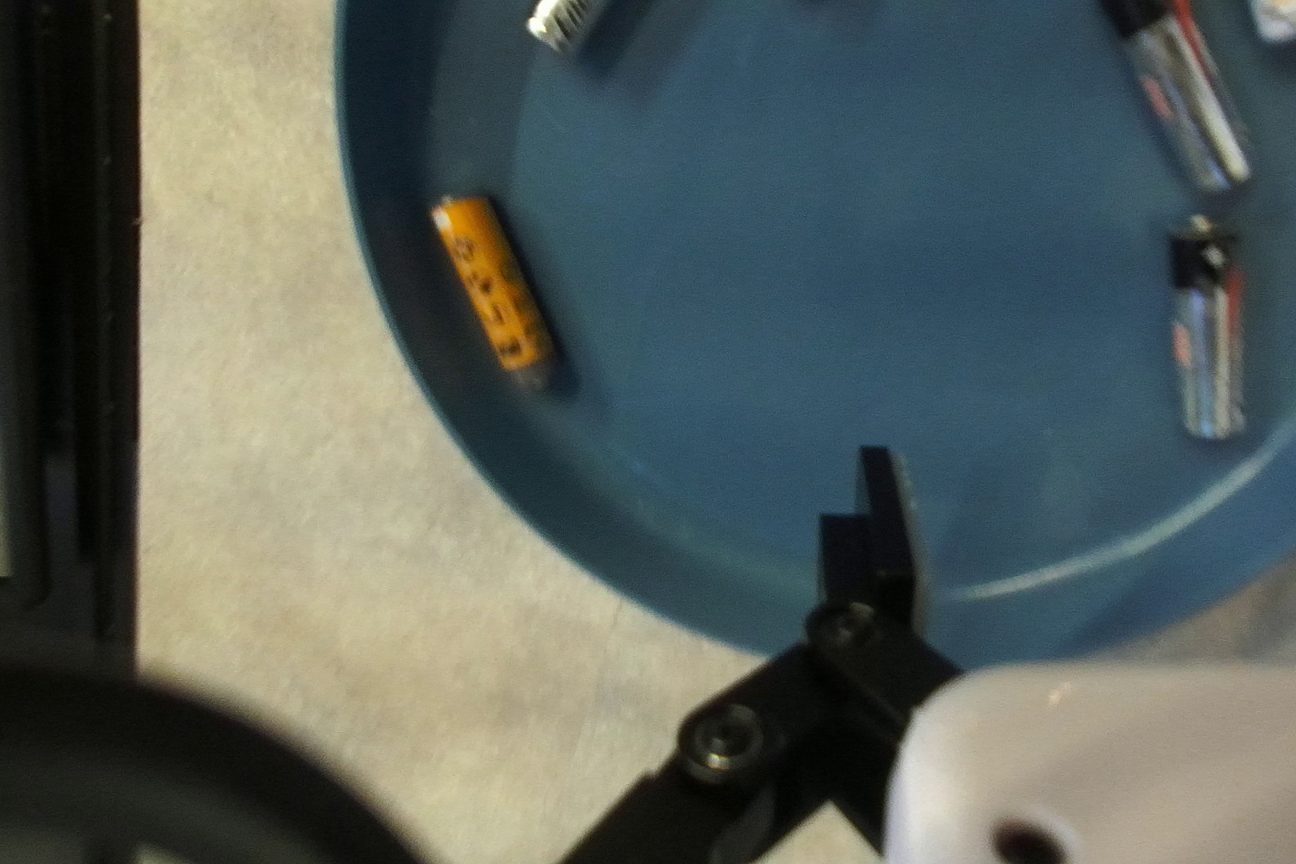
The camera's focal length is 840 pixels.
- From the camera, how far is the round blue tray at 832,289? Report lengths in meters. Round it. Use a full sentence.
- Along the camera's viewing axis, the round blue tray at 832,289 is 0.21m out.
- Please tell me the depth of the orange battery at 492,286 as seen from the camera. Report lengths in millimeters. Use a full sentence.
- The orange battery at 492,286 has a depth from the camera of 208mm.
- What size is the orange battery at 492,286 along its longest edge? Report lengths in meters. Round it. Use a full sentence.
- Based on the photo, the length of the orange battery at 492,286 is estimated at 0.05m.
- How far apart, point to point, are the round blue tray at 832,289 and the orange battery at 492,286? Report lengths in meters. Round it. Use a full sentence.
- The round blue tray at 832,289 and the orange battery at 492,286 sit about 0.08m from each other.
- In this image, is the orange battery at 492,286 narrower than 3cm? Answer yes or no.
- Yes.
